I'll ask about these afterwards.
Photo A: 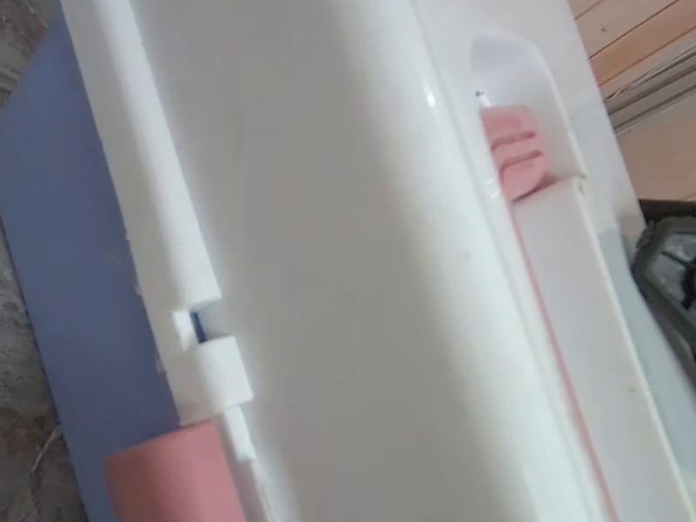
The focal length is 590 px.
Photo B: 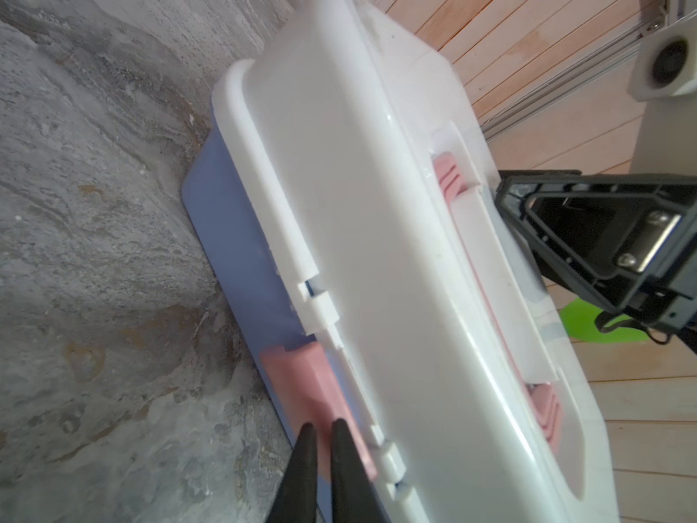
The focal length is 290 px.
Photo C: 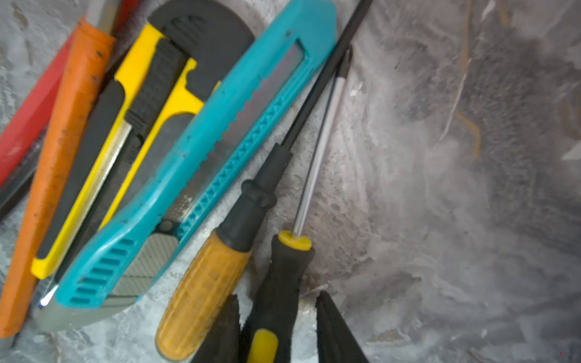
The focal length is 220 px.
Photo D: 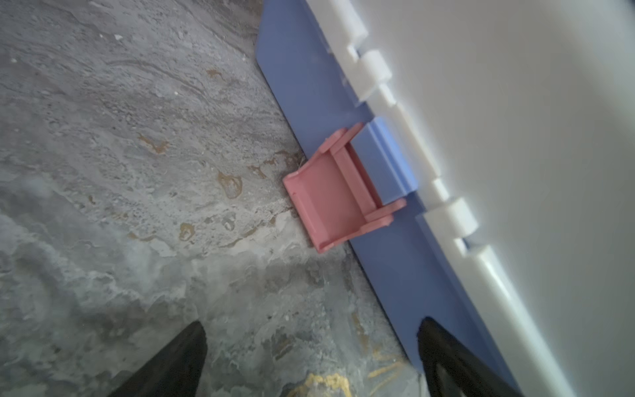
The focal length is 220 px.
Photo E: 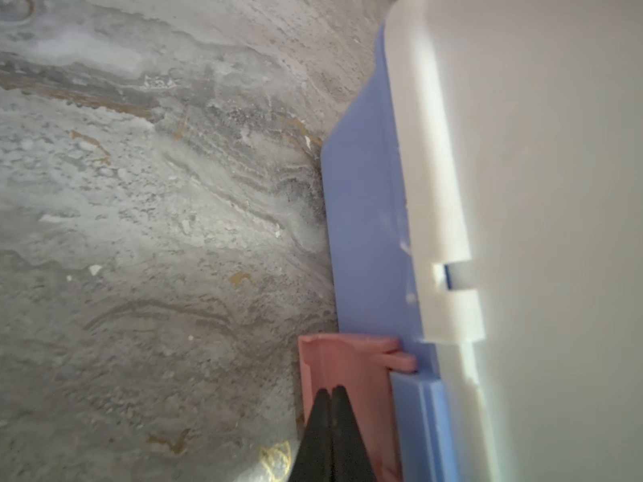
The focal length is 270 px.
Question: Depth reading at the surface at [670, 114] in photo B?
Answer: 18.3 centimeters.

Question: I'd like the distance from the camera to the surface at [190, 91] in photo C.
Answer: 7.8 centimeters.

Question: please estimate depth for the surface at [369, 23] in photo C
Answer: 8.9 centimeters.

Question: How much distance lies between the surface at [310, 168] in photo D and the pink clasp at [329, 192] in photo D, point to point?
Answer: 1.8 centimeters.

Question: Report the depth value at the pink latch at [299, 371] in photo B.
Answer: 9.3 centimeters.

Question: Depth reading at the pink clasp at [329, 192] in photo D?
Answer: 12.2 centimeters.

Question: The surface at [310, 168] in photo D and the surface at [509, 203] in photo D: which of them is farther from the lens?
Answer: The surface at [310, 168] in photo D.

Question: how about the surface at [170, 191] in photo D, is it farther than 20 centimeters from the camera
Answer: No.

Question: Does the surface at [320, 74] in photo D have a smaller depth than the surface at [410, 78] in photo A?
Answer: No.

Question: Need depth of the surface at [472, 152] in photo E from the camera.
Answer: 6.6 centimeters.

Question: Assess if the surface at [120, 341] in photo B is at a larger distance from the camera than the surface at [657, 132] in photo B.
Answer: No.

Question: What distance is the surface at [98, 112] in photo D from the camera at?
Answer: 11.5 centimeters.

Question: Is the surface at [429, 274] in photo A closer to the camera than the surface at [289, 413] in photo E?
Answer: Yes.

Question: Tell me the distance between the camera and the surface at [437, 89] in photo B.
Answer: 14.6 centimeters.

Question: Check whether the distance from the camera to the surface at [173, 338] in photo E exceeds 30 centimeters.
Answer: No.

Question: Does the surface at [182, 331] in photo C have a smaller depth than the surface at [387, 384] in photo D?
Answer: Yes.

